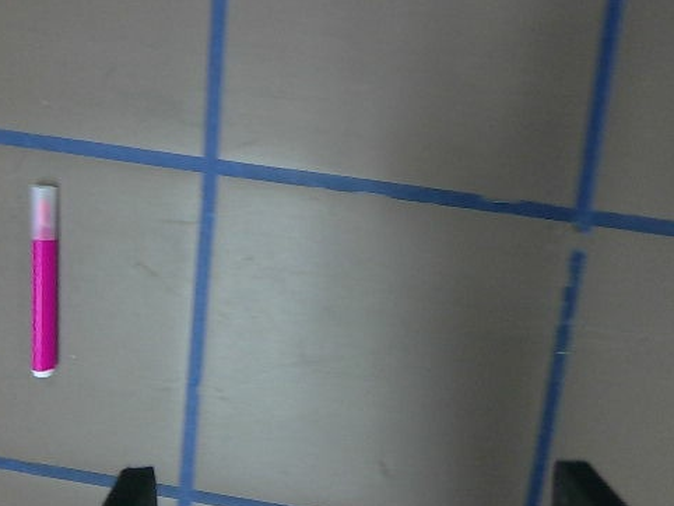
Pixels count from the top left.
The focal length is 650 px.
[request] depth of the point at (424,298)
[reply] 40.2 centimeters
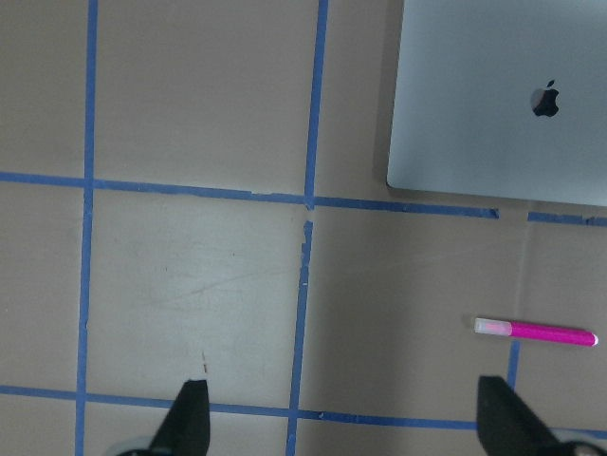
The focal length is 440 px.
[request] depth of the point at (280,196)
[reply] 47.6 centimeters
